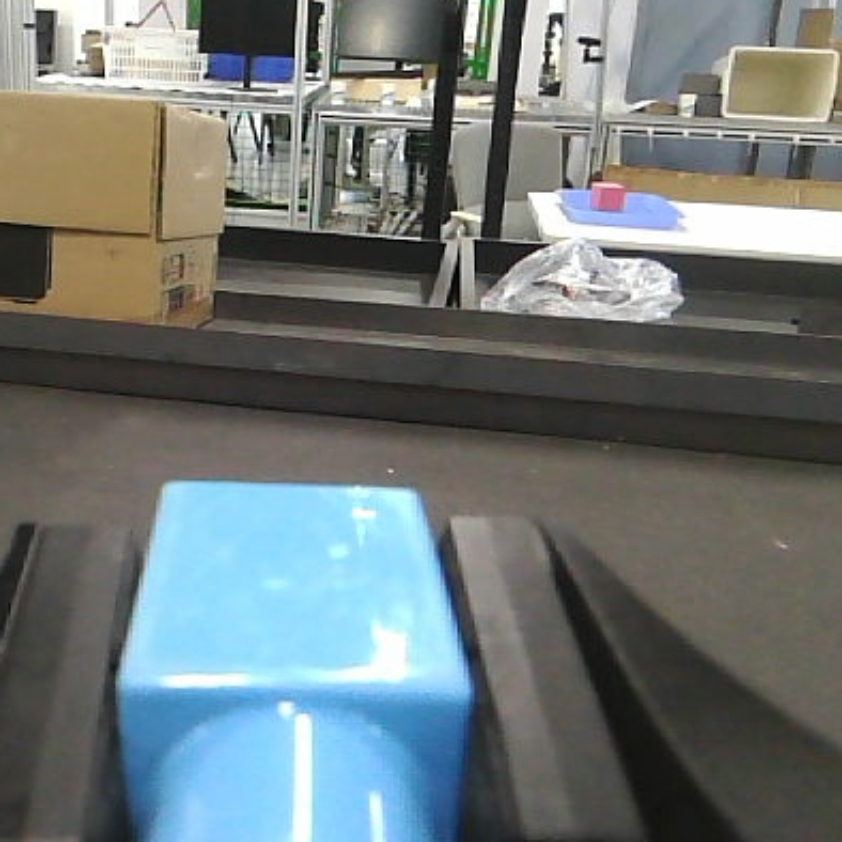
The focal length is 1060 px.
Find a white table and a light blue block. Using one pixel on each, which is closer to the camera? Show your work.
White table: at (757, 231), depth ~ 208.5 cm
Light blue block: at (298, 582), depth ~ 9.9 cm
Comparison: 9.9 < 208.5
Closer: light blue block
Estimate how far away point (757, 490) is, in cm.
87.3
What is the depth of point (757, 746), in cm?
7.6
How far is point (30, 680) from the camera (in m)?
0.086
